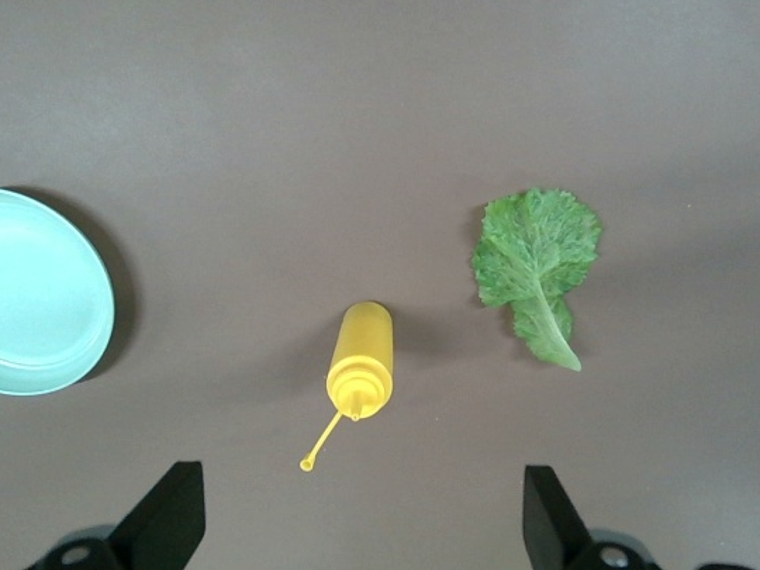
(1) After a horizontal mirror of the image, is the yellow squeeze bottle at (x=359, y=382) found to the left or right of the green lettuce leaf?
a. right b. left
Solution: a
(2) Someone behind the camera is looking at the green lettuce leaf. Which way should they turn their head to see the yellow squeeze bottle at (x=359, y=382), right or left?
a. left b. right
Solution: a
